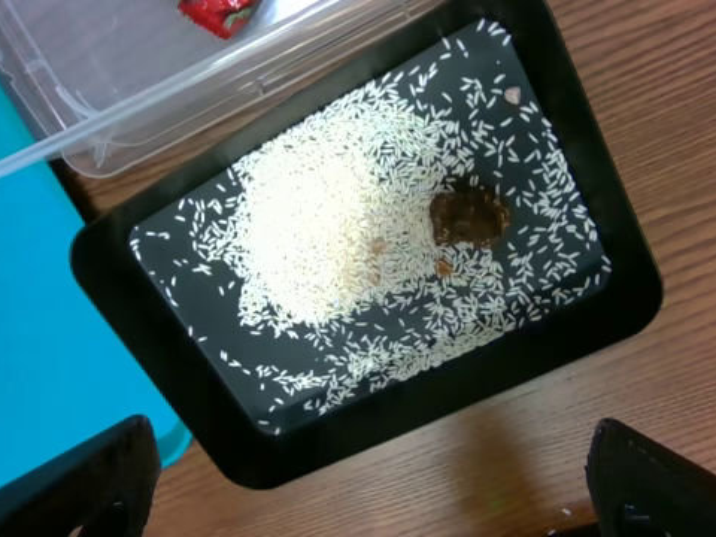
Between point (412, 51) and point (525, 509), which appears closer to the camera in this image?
point (412, 51)

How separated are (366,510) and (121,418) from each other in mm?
184

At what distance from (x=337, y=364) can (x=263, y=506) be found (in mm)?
132

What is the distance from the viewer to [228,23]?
0.237 m

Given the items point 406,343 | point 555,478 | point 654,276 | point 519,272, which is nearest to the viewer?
point 654,276

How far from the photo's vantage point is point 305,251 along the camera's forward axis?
0.942 feet

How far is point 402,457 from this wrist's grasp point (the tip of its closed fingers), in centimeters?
25.4

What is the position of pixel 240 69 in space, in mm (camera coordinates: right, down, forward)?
(-63, -107, 260)

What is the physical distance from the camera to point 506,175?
263mm

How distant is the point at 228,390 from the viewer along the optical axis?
1.059 ft

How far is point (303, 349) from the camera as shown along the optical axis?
1.013ft

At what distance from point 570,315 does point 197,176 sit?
23.2 cm

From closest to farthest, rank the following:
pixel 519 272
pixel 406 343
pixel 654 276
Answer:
pixel 654 276
pixel 519 272
pixel 406 343

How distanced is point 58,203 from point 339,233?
17.1 centimetres

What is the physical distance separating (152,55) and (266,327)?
0.167 meters

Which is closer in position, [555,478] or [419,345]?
[419,345]

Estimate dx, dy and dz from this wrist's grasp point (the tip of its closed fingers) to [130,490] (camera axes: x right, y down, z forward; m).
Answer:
(-0.043, 0.005, -0.008)

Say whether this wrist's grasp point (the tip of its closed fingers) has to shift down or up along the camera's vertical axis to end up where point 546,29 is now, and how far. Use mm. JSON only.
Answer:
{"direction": "up", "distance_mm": 140}

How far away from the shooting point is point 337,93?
25.6cm

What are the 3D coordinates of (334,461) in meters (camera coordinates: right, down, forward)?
(-0.014, 0.118, 0.297)

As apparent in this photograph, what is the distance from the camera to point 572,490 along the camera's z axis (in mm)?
325

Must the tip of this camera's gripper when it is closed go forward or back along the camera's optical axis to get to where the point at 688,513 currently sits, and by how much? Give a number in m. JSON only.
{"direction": "back", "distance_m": 0.030}

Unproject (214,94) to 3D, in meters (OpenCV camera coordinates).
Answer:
(-0.078, -0.095, 0.265)

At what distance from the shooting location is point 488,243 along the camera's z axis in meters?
0.276

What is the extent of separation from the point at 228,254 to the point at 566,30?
221 millimetres

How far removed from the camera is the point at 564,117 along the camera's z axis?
0.799ft

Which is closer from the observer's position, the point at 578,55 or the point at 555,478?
the point at 578,55
